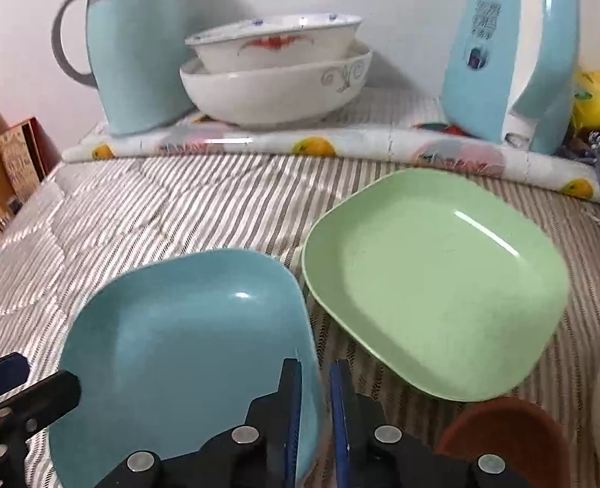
### Would you say pixel (233,445) or pixel (430,51) is farther from the camera? Reply in plain English.
Of pixel (233,445) and pixel (430,51), the more distant from the viewpoint is pixel (430,51).

### How much farther from the viewer is pixel (33,204) than pixel (60,316)? Reply in plain English.
Pixel (33,204) is more remote from the camera than pixel (60,316) by 11.5 centimeters.

### Find out if pixel (298,245) is farther than 10 centimeters from the camera
(Y/N)
Y.

### distance pixel (298,245) and pixel (33,204)
Reply in plain English.
The 3D distance between pixel (298,245) and pixel (33,204) comes to 35.0 centimeters.

### For this image, determine the depth of pixel (401,427). Reply in plain English.
From where the picture was taken, pixel (401,427) is about 14.1 centimeters away.

### does pixel (182,122) exceed 20 centimeters in distance from the camera
(Y/N)
Y.

### How distant is pixel (401,427) from pixel (233,445)? Reply in plain English.
The distance of pixel (233,445) from pixel (401,427) is about 10.4 centimeters.

### How far is pixel (60,316) to pixel (430,51)? Reply in plain English.
The real-world distance between pixel (60,316) and pixel (430,51) is approximately 48.4 centimeters.

